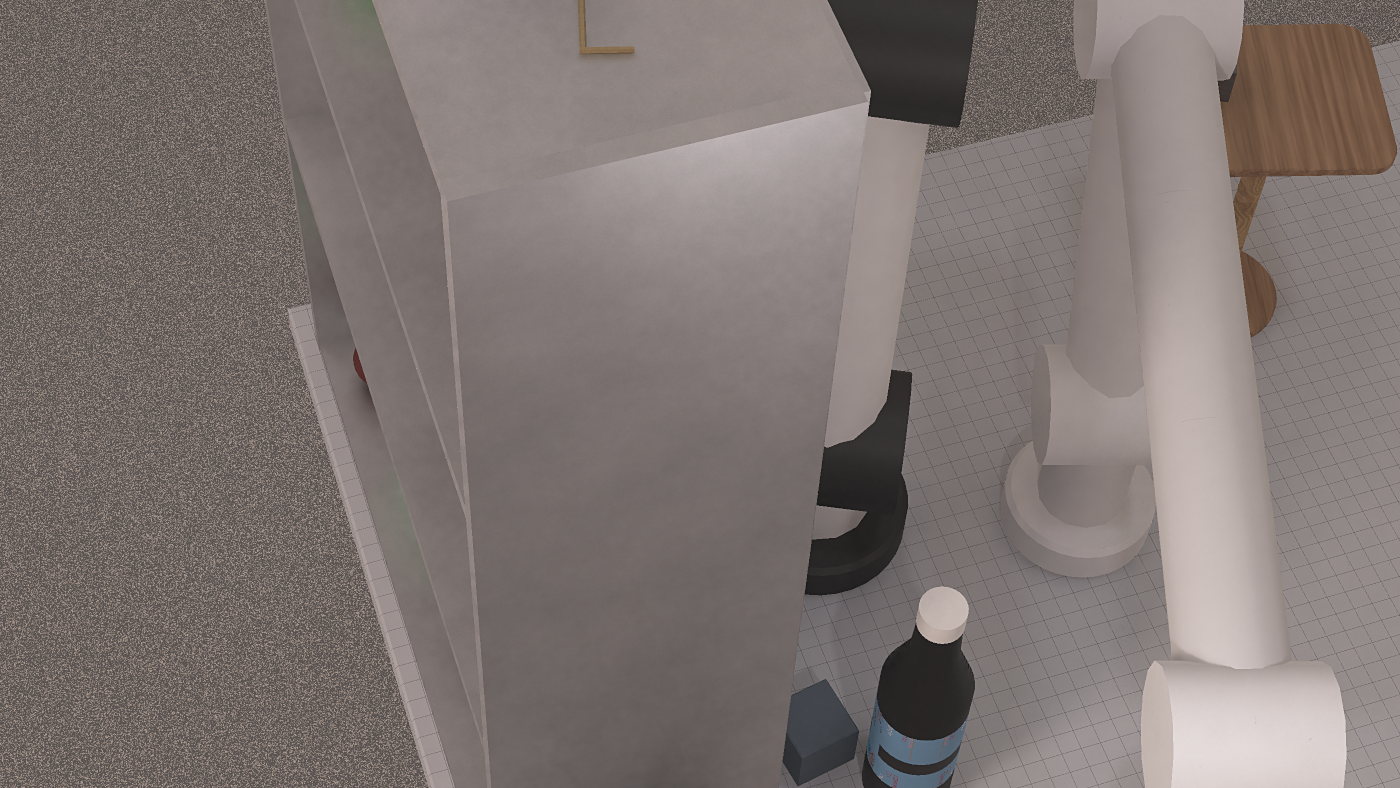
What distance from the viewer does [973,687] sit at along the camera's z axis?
1.637m

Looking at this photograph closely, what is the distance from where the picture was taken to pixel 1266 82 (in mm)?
1809

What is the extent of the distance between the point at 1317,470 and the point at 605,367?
0.885m

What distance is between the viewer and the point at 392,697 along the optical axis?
2821mm

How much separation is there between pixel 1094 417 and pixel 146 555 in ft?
4.886

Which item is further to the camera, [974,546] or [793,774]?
[974,546]

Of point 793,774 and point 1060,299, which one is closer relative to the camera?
point 793,774

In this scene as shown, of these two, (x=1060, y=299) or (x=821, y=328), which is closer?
(x=821, y=328)

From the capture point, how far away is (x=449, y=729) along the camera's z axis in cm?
175.3

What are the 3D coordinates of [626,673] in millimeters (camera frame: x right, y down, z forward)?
(-40, 153, 1426)

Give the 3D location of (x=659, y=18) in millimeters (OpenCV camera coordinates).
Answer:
(-17, -159, 1104)

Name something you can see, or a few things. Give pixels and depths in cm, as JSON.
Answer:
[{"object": "bottle", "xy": [922, 700], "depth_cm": 161.5}]

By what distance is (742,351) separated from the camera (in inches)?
47.37

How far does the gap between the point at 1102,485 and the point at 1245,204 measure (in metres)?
0.255

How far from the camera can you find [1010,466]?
6.111 feet

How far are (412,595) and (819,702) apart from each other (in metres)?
0.296

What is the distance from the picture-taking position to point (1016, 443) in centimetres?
191.2

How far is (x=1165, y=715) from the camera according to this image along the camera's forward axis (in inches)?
52.89
